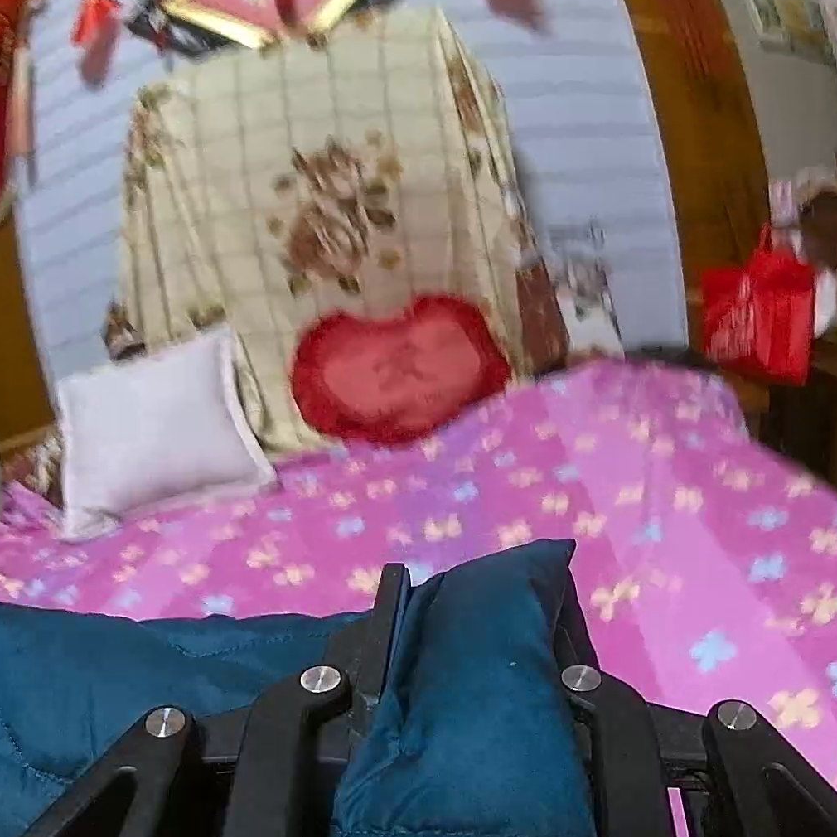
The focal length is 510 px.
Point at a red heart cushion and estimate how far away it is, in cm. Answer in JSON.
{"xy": [393, 376], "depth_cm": 104.0}
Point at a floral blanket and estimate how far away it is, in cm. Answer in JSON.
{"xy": [310, 194], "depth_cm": 97.4}
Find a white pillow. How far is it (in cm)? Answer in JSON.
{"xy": [152, 426], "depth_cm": 84.5}
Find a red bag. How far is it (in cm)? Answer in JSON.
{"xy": [757, 318], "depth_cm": 91.9}
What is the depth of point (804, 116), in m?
0.955
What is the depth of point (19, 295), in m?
1.050
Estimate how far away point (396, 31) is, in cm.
83.8
